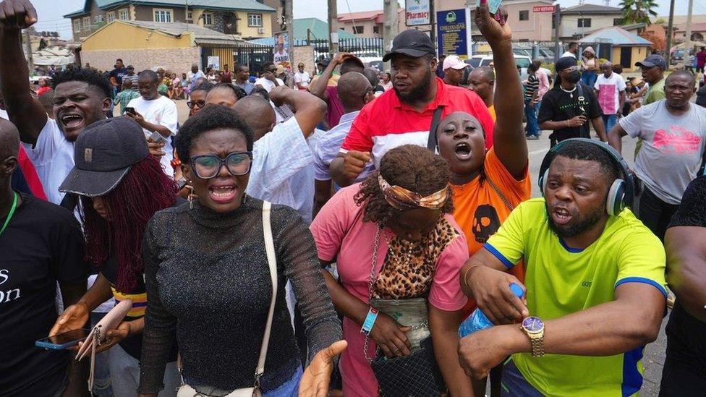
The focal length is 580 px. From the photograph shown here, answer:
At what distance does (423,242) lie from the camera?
101 inches

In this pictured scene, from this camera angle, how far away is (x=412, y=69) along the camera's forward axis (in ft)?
12.6

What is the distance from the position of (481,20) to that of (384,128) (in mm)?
1244

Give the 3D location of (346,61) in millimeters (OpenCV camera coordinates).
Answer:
(-66, -1474, 6270)

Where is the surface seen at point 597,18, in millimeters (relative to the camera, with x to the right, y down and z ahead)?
(29747, -21882, 70625)

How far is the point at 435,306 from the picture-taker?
2.52 m

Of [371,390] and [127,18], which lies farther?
[127,18]

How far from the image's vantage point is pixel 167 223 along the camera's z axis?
2215mm

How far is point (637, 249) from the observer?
2.06 metres

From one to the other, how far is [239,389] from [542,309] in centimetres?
123

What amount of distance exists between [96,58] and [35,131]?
4296 centimetres

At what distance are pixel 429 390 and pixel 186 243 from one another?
4.03ft

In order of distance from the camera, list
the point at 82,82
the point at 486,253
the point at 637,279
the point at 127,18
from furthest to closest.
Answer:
1. the point at 127,18
2. the point at 82,82
3. the point at 486,253
4. the point at 637,279

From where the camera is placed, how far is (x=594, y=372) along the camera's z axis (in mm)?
2219

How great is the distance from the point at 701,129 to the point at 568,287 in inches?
153

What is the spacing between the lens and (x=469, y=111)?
367 centimetres

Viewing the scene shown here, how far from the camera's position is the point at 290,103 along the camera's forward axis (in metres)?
3.80

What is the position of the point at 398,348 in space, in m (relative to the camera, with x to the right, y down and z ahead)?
(0.20, 0.66, 2.54)

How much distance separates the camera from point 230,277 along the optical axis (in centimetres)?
209

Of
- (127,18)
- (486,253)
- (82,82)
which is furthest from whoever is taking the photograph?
(127,18)

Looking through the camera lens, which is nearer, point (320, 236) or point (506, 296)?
point (506, 296)

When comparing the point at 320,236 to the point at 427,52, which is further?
the point at 427,52

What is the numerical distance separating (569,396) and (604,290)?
445mm
